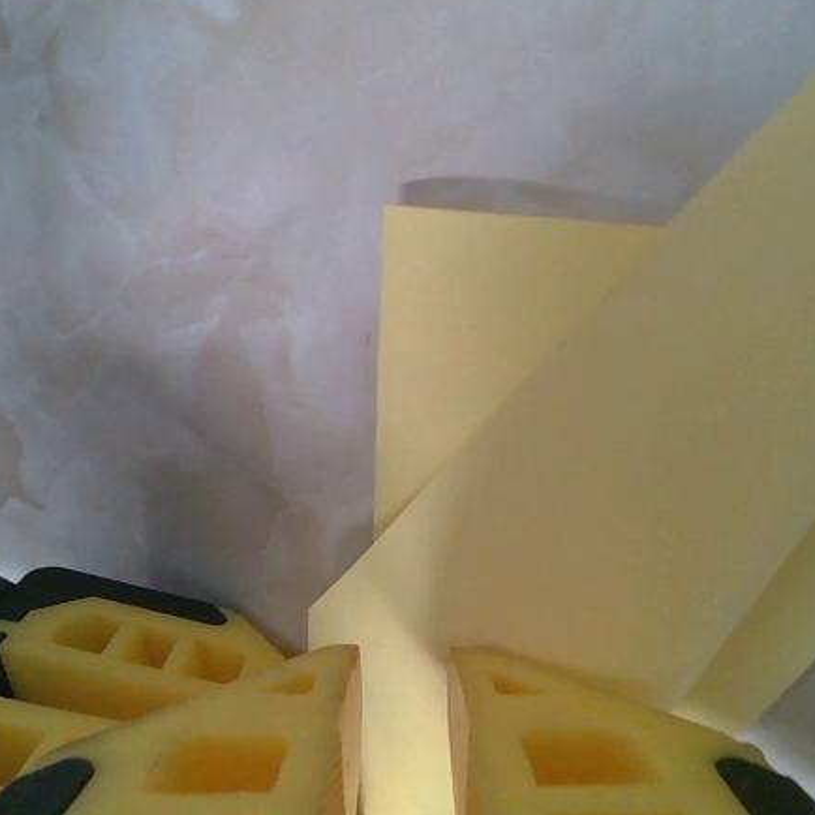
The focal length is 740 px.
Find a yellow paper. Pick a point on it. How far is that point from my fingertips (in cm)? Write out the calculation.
Where the fingertips would meet: pixel (407, 683), depth ~ 9.3 cm
Yellow paper: pixel (616, 517), depth ~ 8.8 cm
Forward = object depth - fingertip depth = 8.8 - 9.3 = -0.5 cm
Right of the fingertips ~ 2.5 cm
Down from the fingertips ~ -2.2 cm
Total distance = sqrt(forward**2 + right**2 + down**2) = sqrt((-0.5)**2 + 2.5**2 + (-2.2)**2) = 3.4 cm
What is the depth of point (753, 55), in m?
0.07
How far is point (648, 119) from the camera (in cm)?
8.2
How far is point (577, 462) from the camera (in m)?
0.09
